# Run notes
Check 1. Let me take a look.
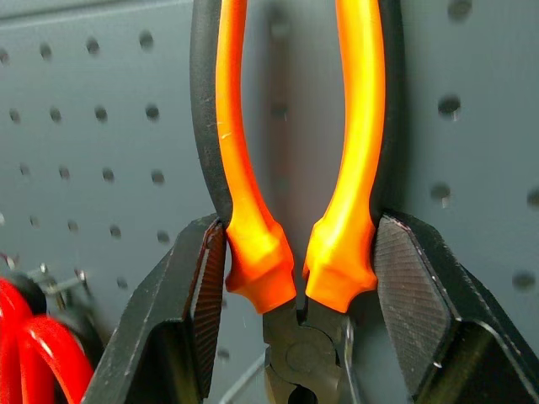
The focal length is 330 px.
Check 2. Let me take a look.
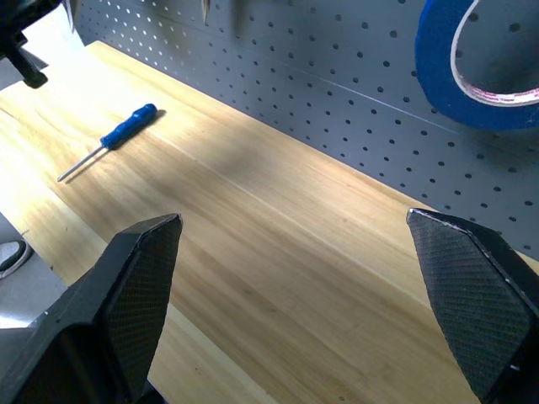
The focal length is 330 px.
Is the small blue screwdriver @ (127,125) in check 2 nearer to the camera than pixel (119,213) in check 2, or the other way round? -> pixel (119,213) in check 2
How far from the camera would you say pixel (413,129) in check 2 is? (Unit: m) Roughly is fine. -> about 0.31 m
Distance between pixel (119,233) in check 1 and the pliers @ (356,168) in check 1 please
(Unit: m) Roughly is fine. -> about 0.12 m
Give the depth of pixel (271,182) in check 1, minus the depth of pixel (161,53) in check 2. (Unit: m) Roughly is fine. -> -0.40 m
